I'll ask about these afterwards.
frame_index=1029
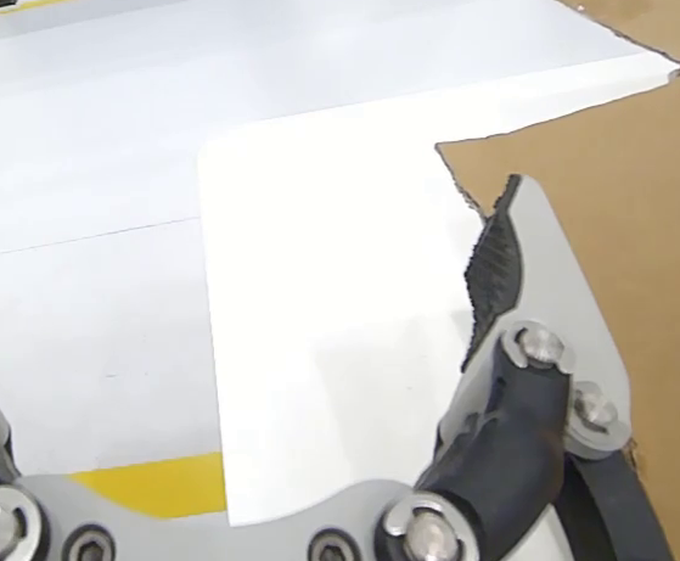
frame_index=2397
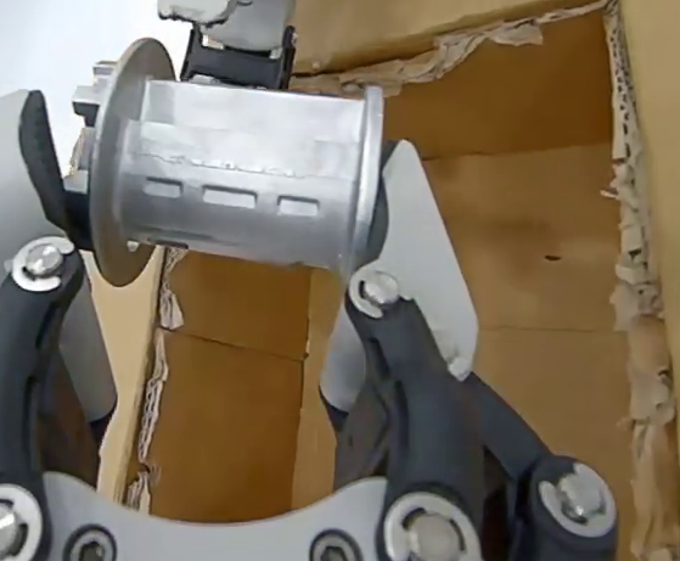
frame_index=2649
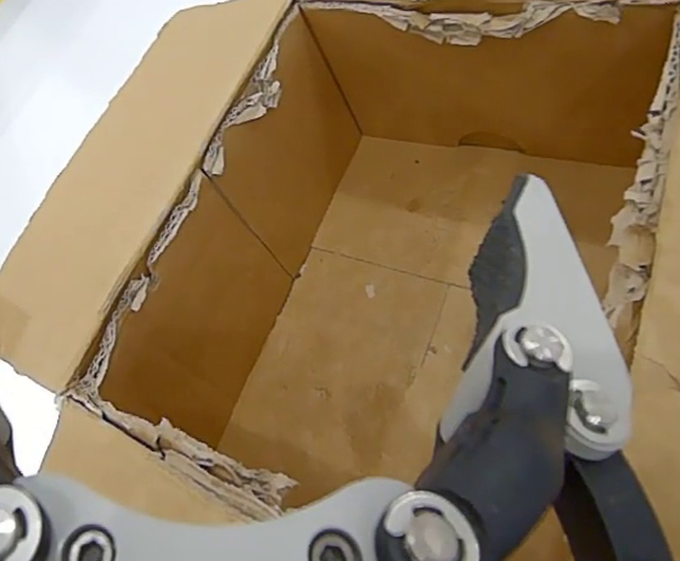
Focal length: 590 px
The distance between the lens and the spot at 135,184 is 0.35 m.
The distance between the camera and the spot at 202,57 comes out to 0.39 m.
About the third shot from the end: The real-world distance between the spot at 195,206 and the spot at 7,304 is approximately 0.51 m.
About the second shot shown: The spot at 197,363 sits 0.35 m from the camera.
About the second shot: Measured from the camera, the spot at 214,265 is 0.36 m away.
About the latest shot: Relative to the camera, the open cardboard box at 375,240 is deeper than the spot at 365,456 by 0.06 m.
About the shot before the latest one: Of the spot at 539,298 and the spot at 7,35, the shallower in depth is the spot at 539,298.
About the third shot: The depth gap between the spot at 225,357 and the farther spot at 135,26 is 1.56 m.
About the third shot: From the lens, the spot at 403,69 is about 0.41 m away.
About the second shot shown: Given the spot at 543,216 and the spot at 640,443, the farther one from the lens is the spot at 543,216.
